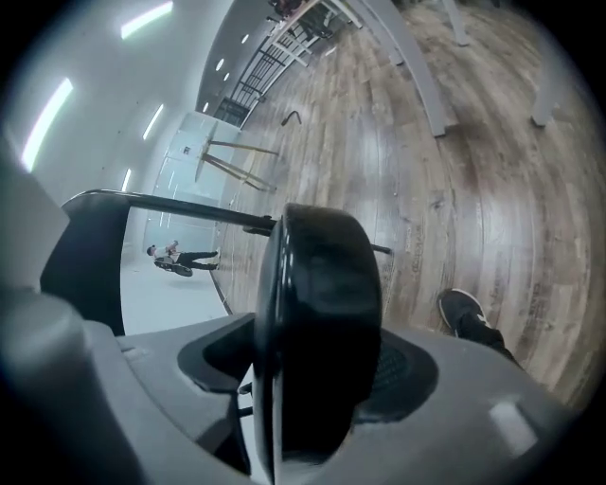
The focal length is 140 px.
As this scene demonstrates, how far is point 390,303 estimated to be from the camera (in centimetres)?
47.9

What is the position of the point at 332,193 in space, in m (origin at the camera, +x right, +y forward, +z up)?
(0.153, 0.770, 0.286)

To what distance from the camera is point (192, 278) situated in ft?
9.001

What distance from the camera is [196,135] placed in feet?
11.029

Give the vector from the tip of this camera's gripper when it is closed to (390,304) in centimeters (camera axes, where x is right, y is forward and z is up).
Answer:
(33.4, 37.2, -17.9)

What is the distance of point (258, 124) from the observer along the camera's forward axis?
2456mm

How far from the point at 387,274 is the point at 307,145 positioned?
109.5 cm

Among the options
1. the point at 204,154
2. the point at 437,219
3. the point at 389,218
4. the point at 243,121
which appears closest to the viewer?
the point at 437,219

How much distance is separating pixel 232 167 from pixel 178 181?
13.693 feet

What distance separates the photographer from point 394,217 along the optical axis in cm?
51.1

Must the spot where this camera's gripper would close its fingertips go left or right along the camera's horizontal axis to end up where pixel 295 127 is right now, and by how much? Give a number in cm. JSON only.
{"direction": "left", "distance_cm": 9.3}

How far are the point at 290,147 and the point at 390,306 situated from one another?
148.1cm

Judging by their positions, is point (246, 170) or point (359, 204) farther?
point (246, 170)

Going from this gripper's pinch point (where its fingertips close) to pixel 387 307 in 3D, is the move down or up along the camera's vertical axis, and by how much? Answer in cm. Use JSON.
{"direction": "down", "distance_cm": 19.3}

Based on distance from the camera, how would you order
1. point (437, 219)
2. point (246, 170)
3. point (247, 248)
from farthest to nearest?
point (247, 248), point (246, 170), point (437, 219)

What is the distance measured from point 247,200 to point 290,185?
1.105 m

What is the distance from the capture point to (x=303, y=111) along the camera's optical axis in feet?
3.836

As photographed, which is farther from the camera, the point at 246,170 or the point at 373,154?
the point at 246,170

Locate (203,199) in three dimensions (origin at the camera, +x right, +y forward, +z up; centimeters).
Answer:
(-331.1, 392.2, 145.5)

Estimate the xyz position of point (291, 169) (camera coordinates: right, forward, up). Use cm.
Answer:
(-12.5, 114.6, 65.2)

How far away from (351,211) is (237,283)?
5.762ft

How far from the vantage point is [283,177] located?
122.4 centimetres

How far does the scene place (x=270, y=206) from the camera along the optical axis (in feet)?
4.389

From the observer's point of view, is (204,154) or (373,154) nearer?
(373,154)

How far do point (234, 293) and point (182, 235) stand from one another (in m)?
3.481

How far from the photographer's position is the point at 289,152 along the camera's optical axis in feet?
4.023

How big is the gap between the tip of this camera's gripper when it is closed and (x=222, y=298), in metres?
2.760
